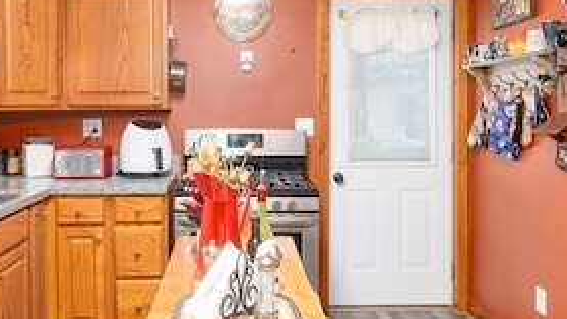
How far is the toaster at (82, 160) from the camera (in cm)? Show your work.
Edge pixels: (53, 162), (111, 162)
Actual size ~ 35.6 cm
Apparent size = 111 - 53 = 58 px
Focal length ~ 580 px
Distance from the camera = focal length * actual size / apparent size = 580 * 35.6 / 58 = 356.0 cm
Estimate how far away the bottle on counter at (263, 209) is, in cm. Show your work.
Edge pixels: (261, 184), (266, 240)
Actual size ~ 16.7 cm
Apparent size = sqrt((266 - 261)**2 + (240 - 184)**2) = 56 px
Distance from the camera = focal length * actual size / apparent size = 580 * 16.7 / 56 = 173.0 cm
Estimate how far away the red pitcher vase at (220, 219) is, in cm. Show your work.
Edge pixels: (200, 172), (206, 266)
Actual size ~ 29.5 cm
Apparent size = sqrt((206 - 200)**2 + (266 - 172)**2) = 94 px
Distance from the camera = focal length * actual size / apparent size = 580 * 29.5 / 94 = 182.0 cm
